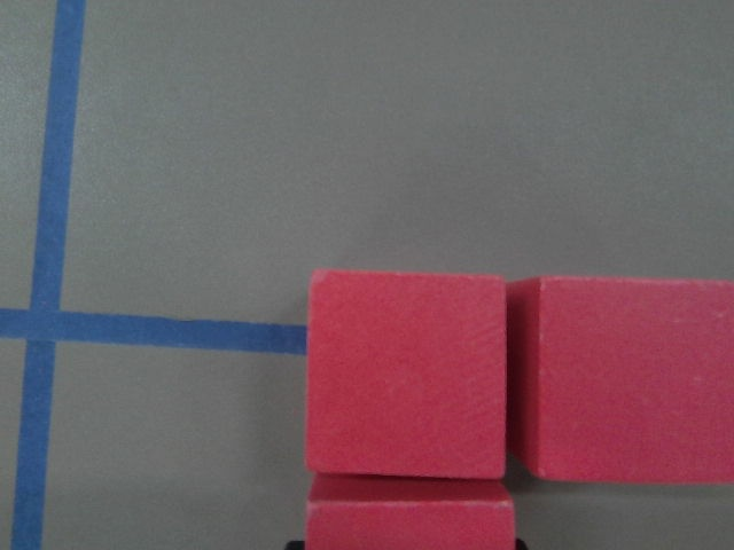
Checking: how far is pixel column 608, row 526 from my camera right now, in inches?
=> 7.1 in
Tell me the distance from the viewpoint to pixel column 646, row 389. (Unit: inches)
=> 5.2 in
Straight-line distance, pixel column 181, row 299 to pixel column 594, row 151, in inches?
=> 6.0 in
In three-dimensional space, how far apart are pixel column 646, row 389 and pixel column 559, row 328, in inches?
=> 1.0 in
